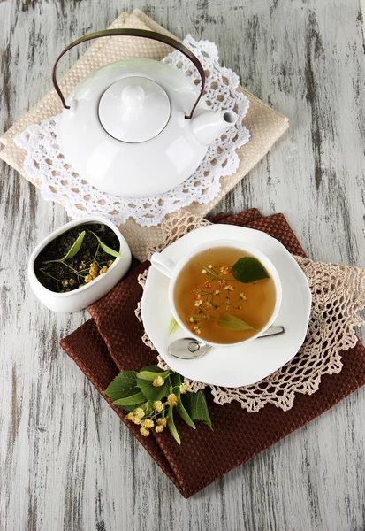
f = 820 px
To pick up the small white bowl, how wide is it across?
A) 184 mm B) 100 mm
Answer: B)
To pick up the white teacup, how wide is it across?
A) 93 mm B) 151 mm
Answer: A)
To pick up the white teapot, how wide is it across?
A) 161 mm B) 37 mm C) 18 mm D) 77 mm
Answer: A)
To pick up the white saucer, how wide is it across?
A) 72 mm B) 154 mm
Answer: B)
What is the true length of the white lace doily at (147, 207), not its size in pixels?
A) 82 mm B) 229 mm C) 382 mm D) 137 mm
Answer: B)
If you measured straight from the white saucer at (249, 352) to the metal teaspoon at (202, 348) with a ruler, what would you get?
A) 44 mm B) 77 mm C) 136 mm D) 240 mm
Answer: A)
